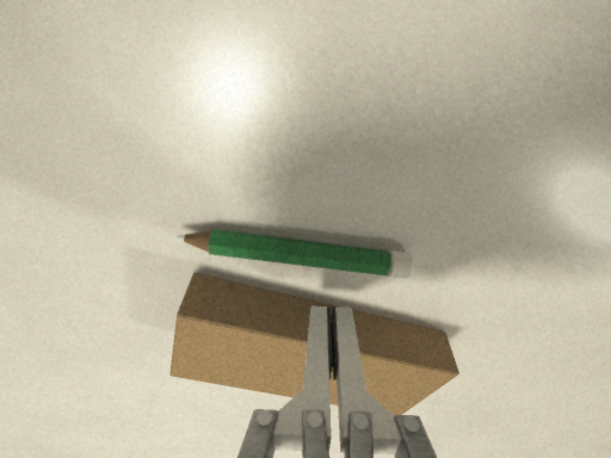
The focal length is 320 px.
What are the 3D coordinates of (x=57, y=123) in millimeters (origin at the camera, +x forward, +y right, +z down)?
(104, -80, -34)

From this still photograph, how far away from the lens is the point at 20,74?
94mm

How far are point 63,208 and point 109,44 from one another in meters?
0.070

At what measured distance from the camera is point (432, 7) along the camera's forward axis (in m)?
0.080

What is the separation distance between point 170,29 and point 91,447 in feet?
1.367

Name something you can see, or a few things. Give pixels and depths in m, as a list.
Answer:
- pencil (302, 253): 0.125 m
- box (275, 341): 0.140 m

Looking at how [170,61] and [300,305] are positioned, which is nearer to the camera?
[170,61]

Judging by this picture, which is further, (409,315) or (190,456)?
(190,456)

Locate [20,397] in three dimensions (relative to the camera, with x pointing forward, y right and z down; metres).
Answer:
(0.253, -0.223, 0.132)

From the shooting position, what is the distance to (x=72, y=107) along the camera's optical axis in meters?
0.100

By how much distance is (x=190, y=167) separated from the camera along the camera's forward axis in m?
0.112

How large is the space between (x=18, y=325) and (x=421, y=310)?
223mm

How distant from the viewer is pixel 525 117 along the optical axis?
97 millimetres

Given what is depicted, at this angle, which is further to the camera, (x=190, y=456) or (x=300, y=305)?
(x=190, y=456)

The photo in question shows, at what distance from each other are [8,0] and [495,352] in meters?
0.247

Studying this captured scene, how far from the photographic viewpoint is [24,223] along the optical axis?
133 millimetres

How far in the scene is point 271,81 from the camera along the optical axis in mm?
93

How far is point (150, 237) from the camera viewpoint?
0.135 m
